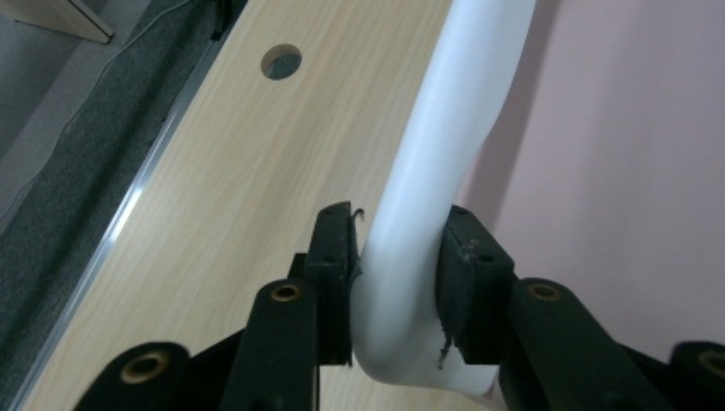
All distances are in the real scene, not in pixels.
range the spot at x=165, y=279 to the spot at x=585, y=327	15 inches
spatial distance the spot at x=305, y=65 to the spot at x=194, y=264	10 inches
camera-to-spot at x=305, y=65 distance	16 inches
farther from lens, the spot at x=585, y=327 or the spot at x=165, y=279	the spot at x=165, y=279
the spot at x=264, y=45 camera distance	17 inches
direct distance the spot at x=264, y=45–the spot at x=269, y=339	18 inches
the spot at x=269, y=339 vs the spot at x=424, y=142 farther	the spot at x=424, y=142
